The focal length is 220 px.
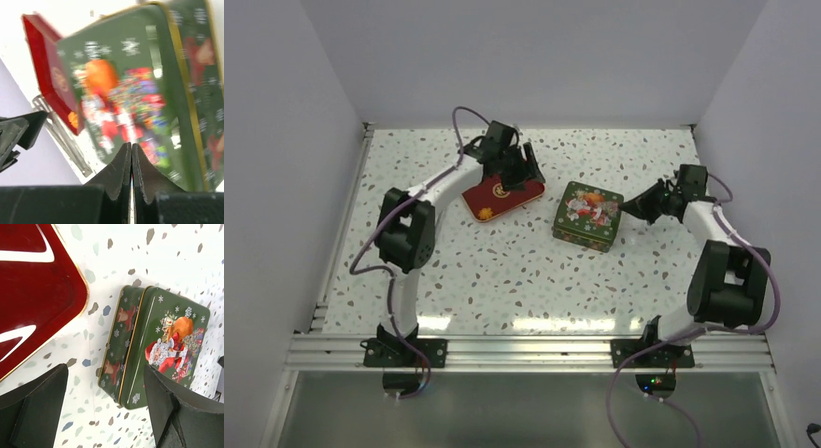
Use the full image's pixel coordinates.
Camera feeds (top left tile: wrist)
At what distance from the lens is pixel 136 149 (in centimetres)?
12.7

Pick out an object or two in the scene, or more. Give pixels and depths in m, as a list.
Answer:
- tin (138, 104): 0.177 m

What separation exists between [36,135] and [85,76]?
19.8cm

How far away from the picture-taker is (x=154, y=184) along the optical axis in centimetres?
7.8

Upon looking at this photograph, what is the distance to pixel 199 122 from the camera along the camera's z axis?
164 millimetres

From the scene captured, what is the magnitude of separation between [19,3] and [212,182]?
0.462 metres

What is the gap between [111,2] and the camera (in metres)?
0.244

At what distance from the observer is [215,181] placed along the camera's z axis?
0.607 ft

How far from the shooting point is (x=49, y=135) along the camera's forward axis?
3.090 ft

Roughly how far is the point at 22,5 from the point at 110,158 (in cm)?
34.8

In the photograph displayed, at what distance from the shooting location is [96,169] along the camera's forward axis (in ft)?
2.045

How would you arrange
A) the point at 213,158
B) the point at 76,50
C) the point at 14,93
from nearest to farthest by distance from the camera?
the point at 213,158 < the point at 76,50 < the point at 14,93

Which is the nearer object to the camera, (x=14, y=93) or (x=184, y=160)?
(x=184, y=160)

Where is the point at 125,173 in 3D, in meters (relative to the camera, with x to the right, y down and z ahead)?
(0.006, 0.025, 0.091)

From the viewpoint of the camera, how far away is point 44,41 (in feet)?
1.471

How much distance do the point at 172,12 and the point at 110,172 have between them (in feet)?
0.356

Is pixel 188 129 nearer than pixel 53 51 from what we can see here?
Yes

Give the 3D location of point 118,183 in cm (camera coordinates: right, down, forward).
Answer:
(0.2, 2.6, 7.9)
